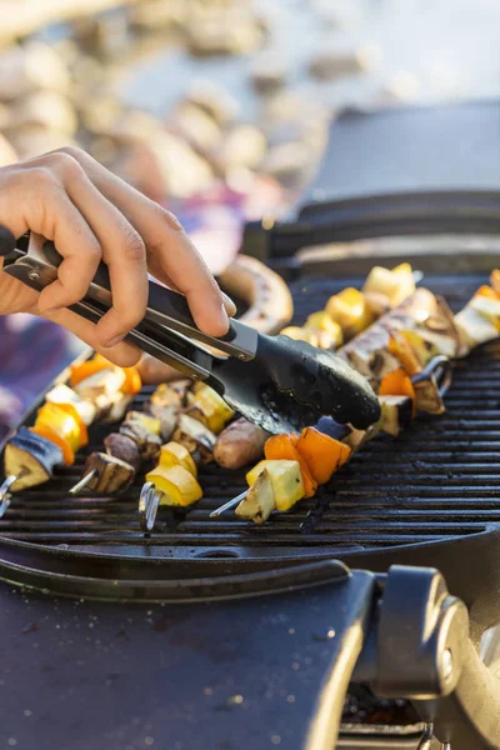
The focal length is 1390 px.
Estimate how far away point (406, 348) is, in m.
0.772
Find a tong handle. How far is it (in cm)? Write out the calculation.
Pixel: (171, 311)
Edges: (44, 251), (254, 351)
Apparent size = sqrt((254 - 44)**2 + (351 - 251)**2) = 233 px
Real size ~ 10.2 cm
Depth = focal length * real size / apparent size = 1390 * 10.2 / 233 = 60.8 cm
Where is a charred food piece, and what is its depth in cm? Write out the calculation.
Pixel: (258, 500)
Edges: (249, 520), (269, 474)
Apparent size = sqrt((269 - 249)**2 + (520 - 474)**2) = 50 px
Real size ~ 2.3 cm
Depth = focal length * real size / apparent size = 1390 * 2.3 / 50 = 63.9 cm
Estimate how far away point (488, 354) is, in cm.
82.2
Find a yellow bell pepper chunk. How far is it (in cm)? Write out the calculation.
Pixel: (175, 485)
Edges: (149, 471), (200, 499)
Apparent size = sqrt((200 - 149)**2 + (499 - 471)**2) = 58 px
Real size ~ 2.8 cm
Depth = focal length * real size / apparent size = 1390 * 2.8 / 58 = 67.1 cm
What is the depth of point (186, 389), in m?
0.796
